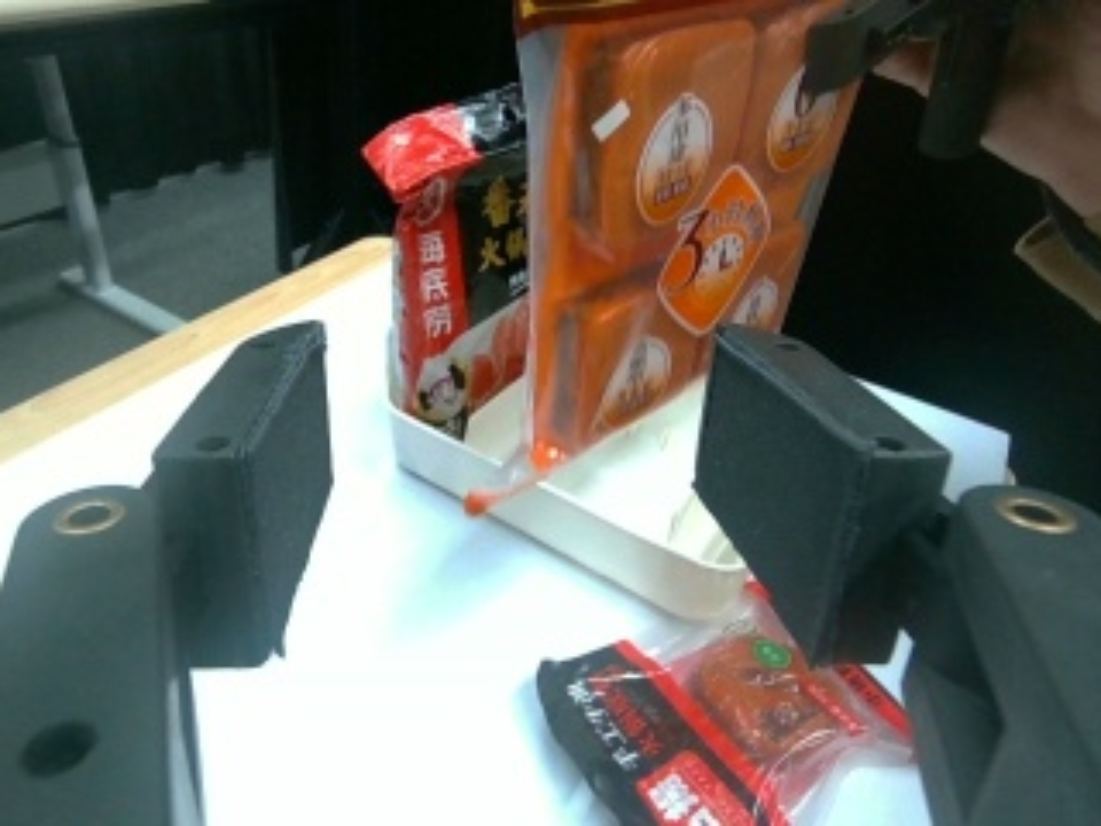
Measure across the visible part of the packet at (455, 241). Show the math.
Actual size ≈ 16.6 cm
Edge pixels: (440, 110), (474, 407)
Size in the image = √((474 − 440)² + (407 − 110)²) = 299 px
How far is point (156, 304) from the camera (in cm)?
185.4
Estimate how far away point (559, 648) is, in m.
0.37
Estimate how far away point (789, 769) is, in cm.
30.3
